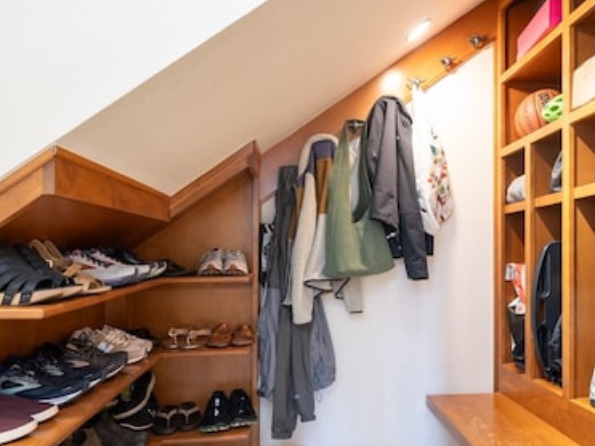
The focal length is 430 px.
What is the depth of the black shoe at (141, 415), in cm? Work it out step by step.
Edges: (117, 423), (156, 400)
Actual size across the line of sight ≈ 18.6 cm
Size in pixels = √((156 - 117)² + (423 - 400)²) = 45 px
Depth = focal length × actual size / size in pixels = 430 × 18.6 / 45 = 177.7 cm
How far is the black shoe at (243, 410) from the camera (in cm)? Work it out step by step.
Edges: (241, 388), (241, 427)
Actual size across the line of sight ≈ 17.1 cm
Size in pixels = 427 - 388 = 39 px
Depth = focal length × actual size / size in pixels = 430 × 17.1 / 39 = 188.5 cm
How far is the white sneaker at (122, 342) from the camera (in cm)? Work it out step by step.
Edges: (92, 334), (149, 354)
Actual size across the line of sight ≈ 23.4 cm
Size in pixels = √((149 - 92)² + (354 - 334)²) = 60 px
Depth = focal length × actual size / size in pixels = 430 × 23.4 / 60 = 167.7 cm
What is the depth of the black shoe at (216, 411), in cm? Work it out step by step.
Edges: (222, 390), (207, 432)
Actual size across the line of sight ≈ 19.7 cm
Size in pixels = √((222 - 207)² + (432 - 390)²) = 45 px
Depth = focal length × actual size / size in pixels = 430 × 19.7 / 45 = 188.2 cm
